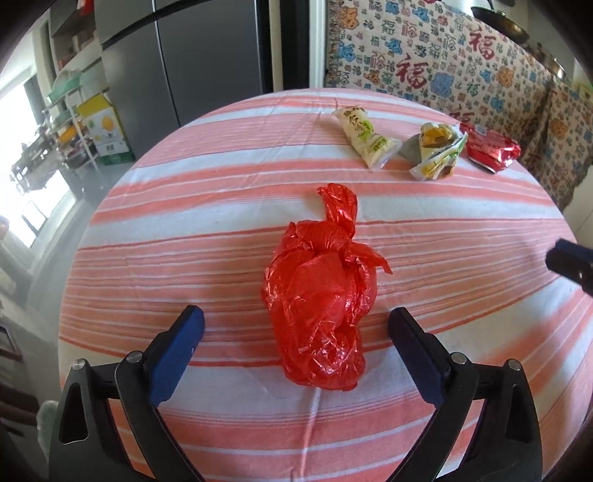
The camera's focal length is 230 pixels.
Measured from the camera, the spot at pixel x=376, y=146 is 17.9 cm away.
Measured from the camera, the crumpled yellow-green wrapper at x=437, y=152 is 15.7 cm away.
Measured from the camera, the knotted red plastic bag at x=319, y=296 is 8.1 cm away.
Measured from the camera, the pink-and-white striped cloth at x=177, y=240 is 14.3 cm away.
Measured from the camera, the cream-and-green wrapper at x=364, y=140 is 18.9 cm away.
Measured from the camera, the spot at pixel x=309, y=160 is 19.4 cm away.
